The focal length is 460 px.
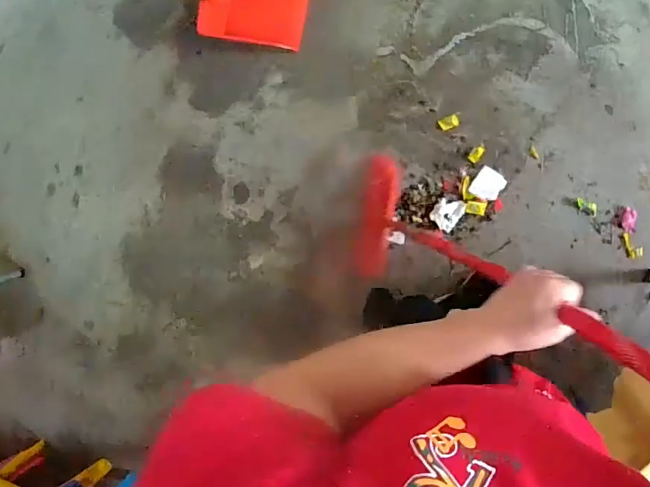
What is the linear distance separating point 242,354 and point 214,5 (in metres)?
1.055

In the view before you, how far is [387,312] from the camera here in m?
1.291

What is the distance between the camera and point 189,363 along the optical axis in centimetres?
144.9

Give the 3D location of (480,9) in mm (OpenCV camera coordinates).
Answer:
(408, -636, 1073)

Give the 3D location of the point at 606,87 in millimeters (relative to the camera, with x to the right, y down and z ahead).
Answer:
(747, -441, 1026)

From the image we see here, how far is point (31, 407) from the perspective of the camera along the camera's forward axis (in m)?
1.670

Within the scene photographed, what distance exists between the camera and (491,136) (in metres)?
1.139

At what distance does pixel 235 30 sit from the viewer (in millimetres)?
1212

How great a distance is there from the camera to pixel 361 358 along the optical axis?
399 mm

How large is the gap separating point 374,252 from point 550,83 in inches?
26.43

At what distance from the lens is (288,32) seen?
1220mm

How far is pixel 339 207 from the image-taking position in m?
1.264

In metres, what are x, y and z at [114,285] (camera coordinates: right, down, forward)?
(-0.739, 0.135, 1.495)

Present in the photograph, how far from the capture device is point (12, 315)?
1.670 meters
